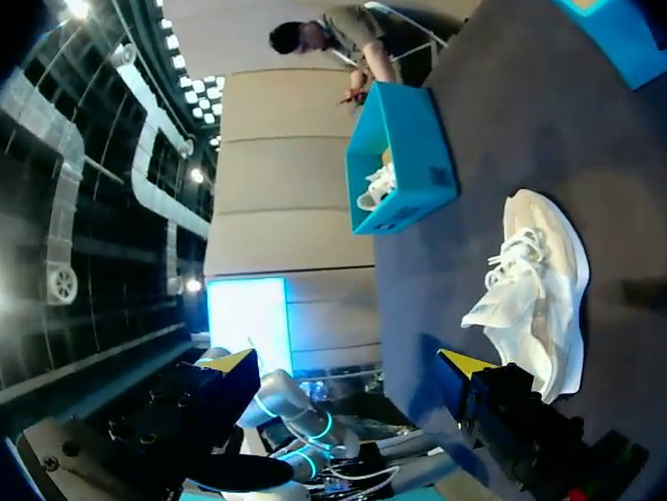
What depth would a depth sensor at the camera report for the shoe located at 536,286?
18.9 centimeters

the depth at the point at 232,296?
179.8 centimeters

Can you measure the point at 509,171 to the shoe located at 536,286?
21.4 centimeters

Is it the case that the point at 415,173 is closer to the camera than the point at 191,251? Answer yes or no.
yes

